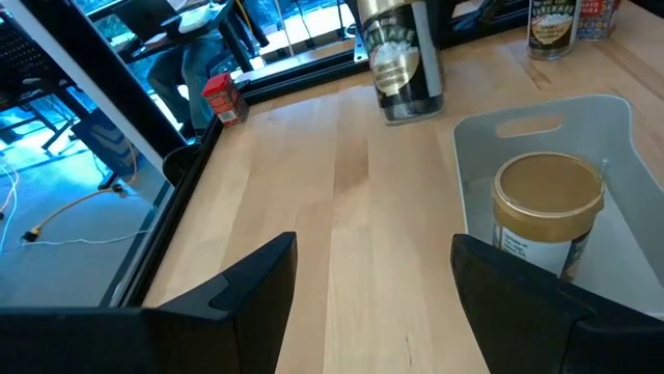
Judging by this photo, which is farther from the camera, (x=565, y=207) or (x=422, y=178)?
(x=422, y=178)

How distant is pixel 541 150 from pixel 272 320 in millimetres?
334

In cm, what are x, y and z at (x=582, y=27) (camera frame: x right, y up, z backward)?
(34.2, 22.5, -46.0)

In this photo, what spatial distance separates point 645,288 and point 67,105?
301.1 centimetres

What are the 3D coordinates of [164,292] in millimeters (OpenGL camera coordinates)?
(-207, -123, -405)

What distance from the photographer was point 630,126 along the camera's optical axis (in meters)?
0.264

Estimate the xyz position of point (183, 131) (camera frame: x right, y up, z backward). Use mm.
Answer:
(-1167, 454, -2569)

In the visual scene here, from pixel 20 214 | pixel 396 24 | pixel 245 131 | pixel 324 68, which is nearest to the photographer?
pixel 396 24

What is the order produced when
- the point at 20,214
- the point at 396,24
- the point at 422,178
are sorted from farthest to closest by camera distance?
the point at 20,214, the point at 422,178, the point at 396,24

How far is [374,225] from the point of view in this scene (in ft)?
1.213

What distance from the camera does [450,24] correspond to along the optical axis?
1.935 feet

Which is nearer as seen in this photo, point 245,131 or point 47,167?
point 245,131

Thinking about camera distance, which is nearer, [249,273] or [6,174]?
[249,273]

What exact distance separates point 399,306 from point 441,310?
0.036 m

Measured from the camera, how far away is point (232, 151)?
1.902 feet

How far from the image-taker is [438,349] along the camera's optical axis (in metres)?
0.265

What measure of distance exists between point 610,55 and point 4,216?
3.918m

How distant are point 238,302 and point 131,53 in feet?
7.477

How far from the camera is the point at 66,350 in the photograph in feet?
0.120

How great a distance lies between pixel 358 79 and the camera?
2.001ft

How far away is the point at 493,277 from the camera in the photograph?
80 millimetres

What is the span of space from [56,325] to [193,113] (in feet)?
8.787

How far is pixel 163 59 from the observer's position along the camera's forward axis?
228.1 centimetres
